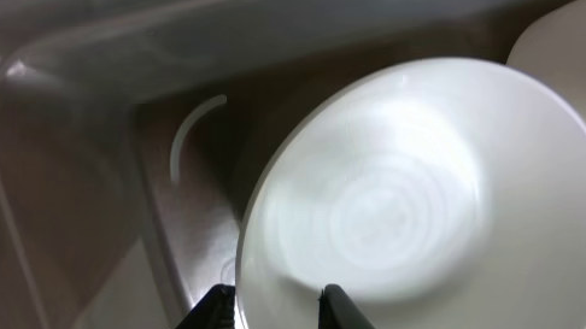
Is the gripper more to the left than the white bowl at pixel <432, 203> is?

Yes

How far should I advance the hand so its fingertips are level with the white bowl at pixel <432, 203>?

43 mm

